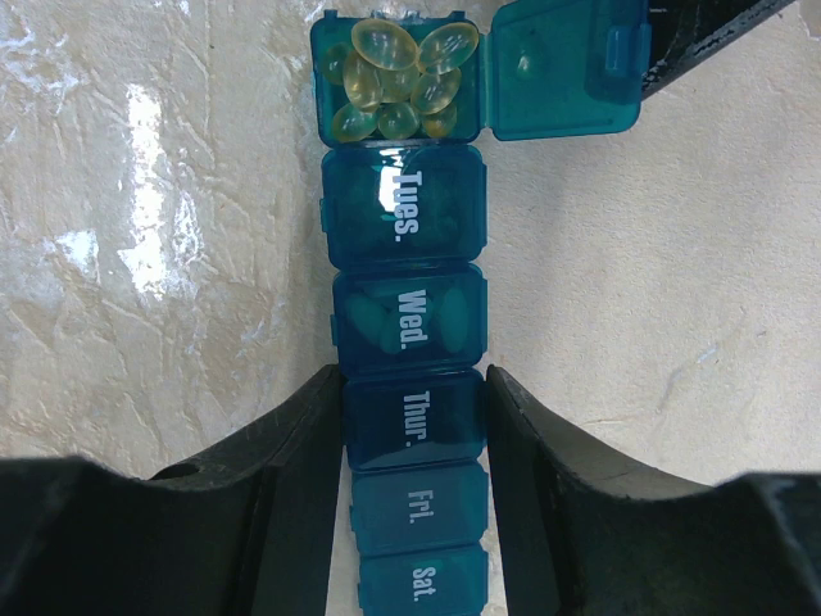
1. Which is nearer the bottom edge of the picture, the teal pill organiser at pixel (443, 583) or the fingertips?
the teal pill organiser at pixel (443, 583)
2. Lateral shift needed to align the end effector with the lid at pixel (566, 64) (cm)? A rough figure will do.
right 3 centimetres
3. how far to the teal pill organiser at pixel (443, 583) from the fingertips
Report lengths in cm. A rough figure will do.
6 centimetres
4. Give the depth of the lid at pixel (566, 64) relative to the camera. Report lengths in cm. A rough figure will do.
10 centimetres
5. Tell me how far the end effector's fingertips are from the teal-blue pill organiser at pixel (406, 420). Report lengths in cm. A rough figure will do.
2 centimetres
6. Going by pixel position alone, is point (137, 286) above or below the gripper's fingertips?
above
